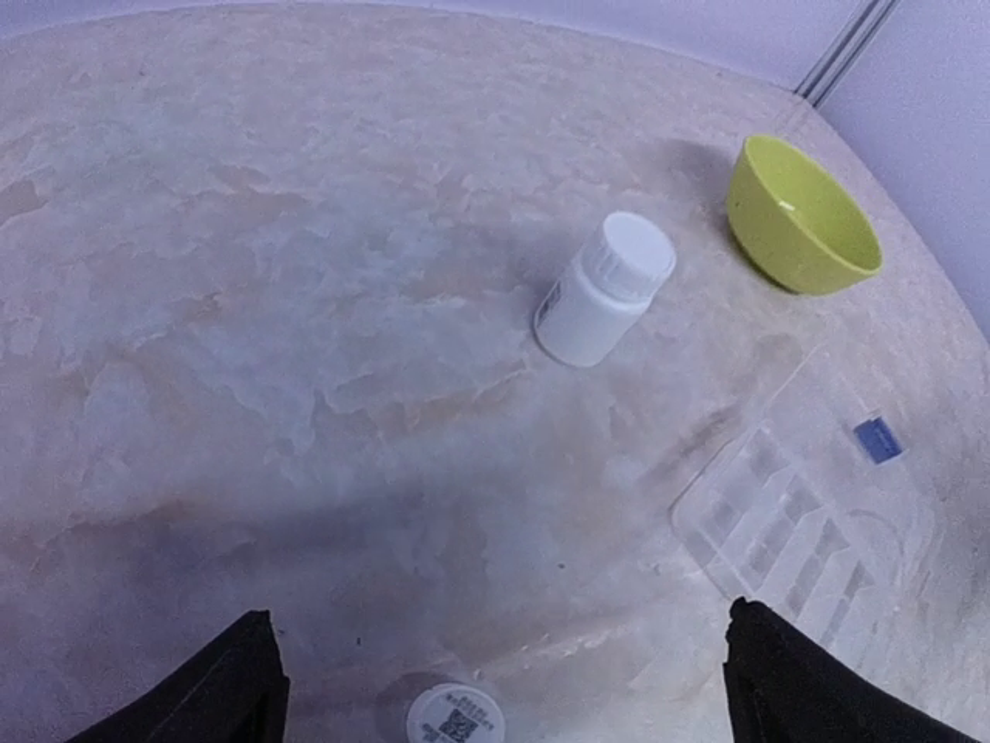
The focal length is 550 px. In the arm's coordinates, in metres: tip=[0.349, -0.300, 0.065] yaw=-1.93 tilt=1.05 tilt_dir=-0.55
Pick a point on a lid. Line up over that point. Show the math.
Lid: at (452, 712)
Where the gripper would land: (435, 657)
Gap right in the image ~ 0.002 m
Gap up in the image ~ -0.016 m
Image right, in the arm's axes = (cos(yaw), sin(yaw)) = (cos(-1.93), sin(-1.93)) = (-0.352, -0.936)
Image up, in the arm's axes = (-sin(yaw), cos(yaw)) = (0.936, -0.352)
Move = gap right * image right + gap up * image up = 0.002 * (-0.352, -0.936) + (-0.016) * (0.936, -0.352) = (-0.016, 0.004) m
Target = tip + move = (0.349, -0.300) + (-0.016, 0.004) = (0.333, -0.296) m
Distance to move = sqrt((-0.016)**2 + 0.004**2) = 0.016 m
Already lined up (within 0.02 m)? 0.016 < 0.02, so yes
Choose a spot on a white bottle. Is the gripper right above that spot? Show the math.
White bottle: at (610, 282)
Where the gripper would land: (435, 657)
Gap right in the image ~ 0.044 m
Gap up in the image ~ 0.111 m
Image right, in the arm's axes = (cos(yaw), sin(yaw)) = (cos(-1.93), sin(-1.93)) = (-0.352, -0.936)
Image up, in the arm's axes = (-sin(yaw), cos(yaw)) = (0.936, -0.352)
Move = gap right * image right + gap up * image up = 0.044 * (-0.352, -0.936) + 0.111 * (0.936, -0.352) = (0.088, -0.080) m
Target = tip + move = (0.349, -0.300) + (0.088, -0.080) = (0.437, -0.380) m
Distance to move = sqrt(0.088**2 + (-0.080)**2) = 0.119 m
Lined up (within 0.02 m)? 0.119 >= 0.02, so no
